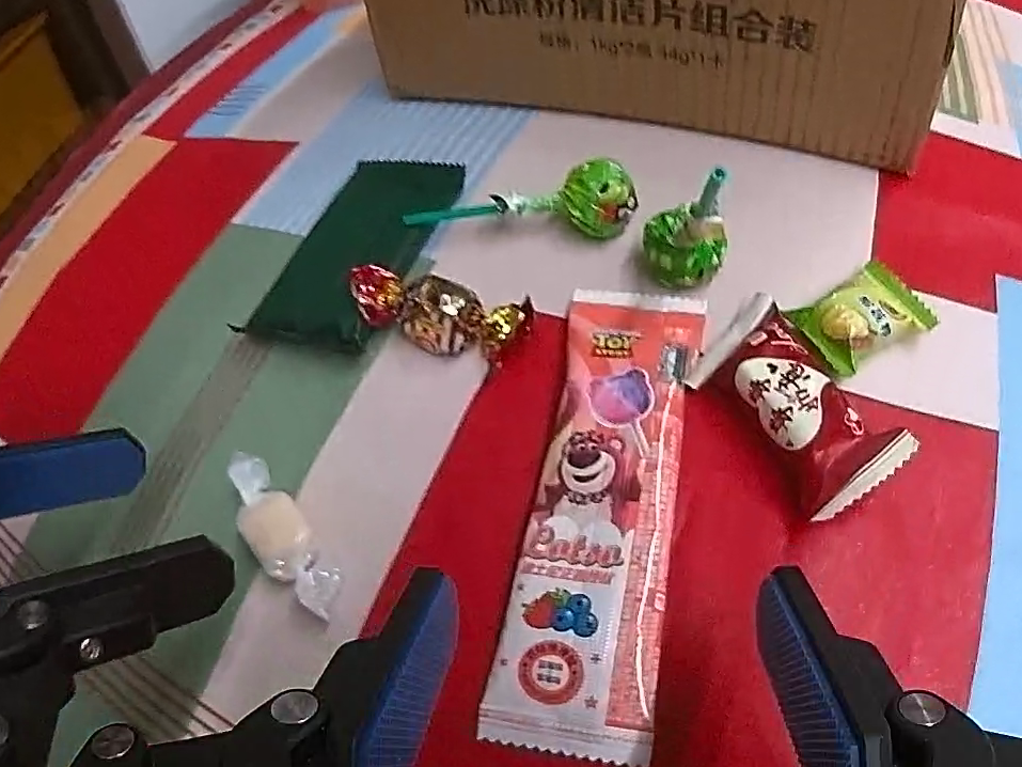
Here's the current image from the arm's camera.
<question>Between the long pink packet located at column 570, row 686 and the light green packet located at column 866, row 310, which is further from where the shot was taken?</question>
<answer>The light green packet</answer>
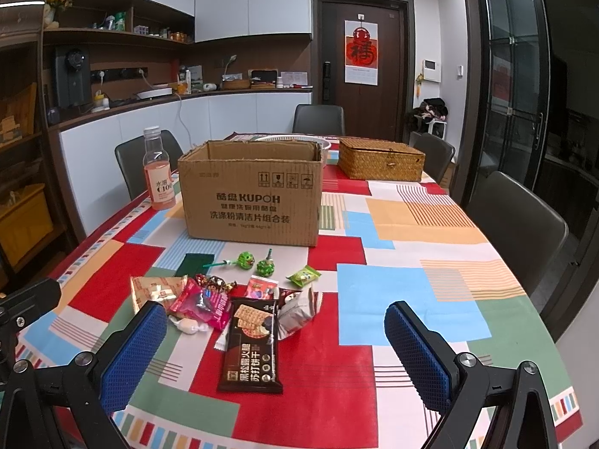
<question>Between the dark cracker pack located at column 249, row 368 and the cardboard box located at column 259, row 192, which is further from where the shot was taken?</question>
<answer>The cardboard box</answer>
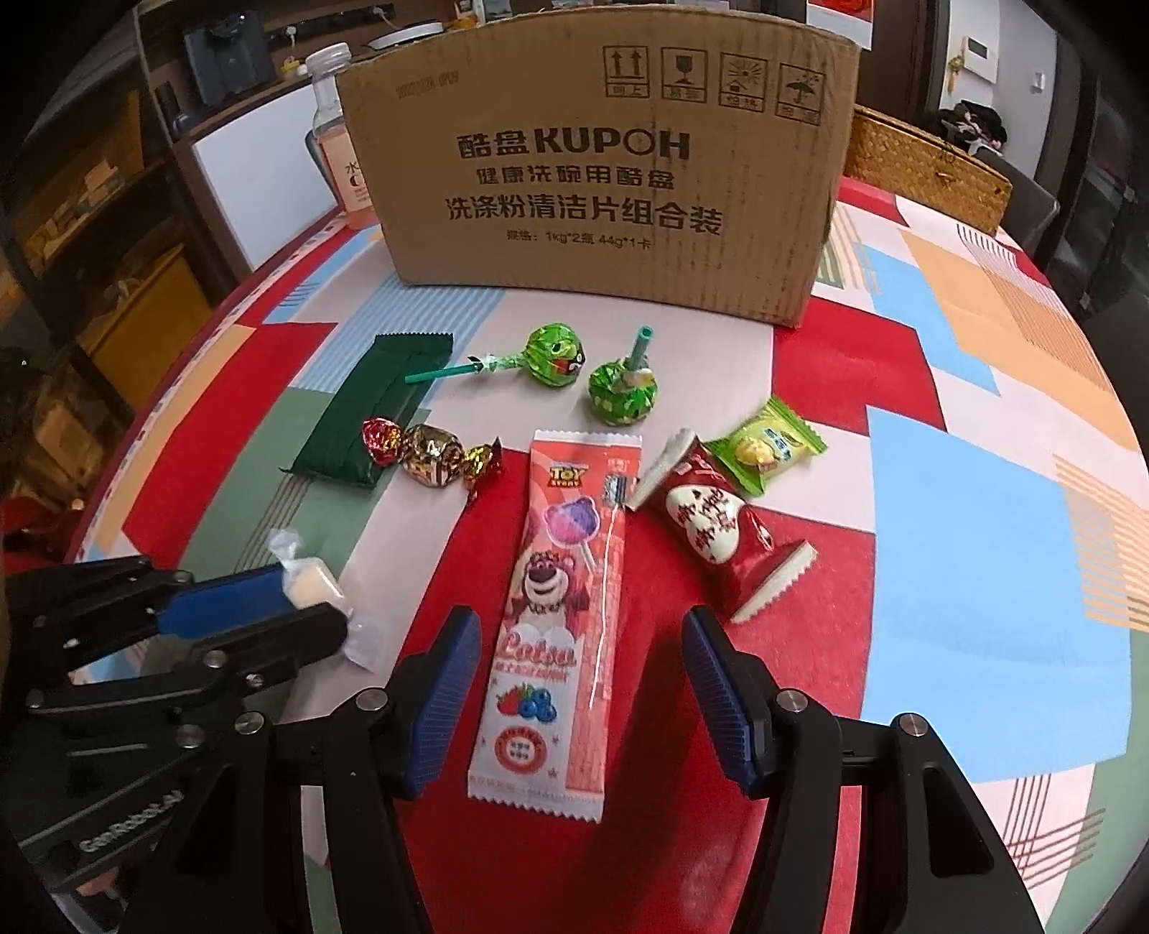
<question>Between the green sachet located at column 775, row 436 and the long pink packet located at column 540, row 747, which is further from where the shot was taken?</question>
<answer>The green sachet</answer>
